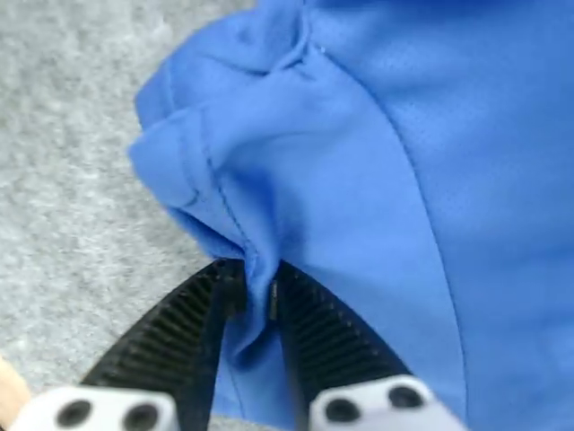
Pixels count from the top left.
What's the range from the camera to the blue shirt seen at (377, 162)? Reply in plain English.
The camera is separated from the blue shirt seen at (377, 162) by 3.9 inches.

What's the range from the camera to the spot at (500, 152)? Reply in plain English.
The camera is separated from the spot at (500, 152) by 3.8 inches.

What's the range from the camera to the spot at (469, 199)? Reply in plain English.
The camera is separated from the spot at (469, 199) by 4.0 inches.

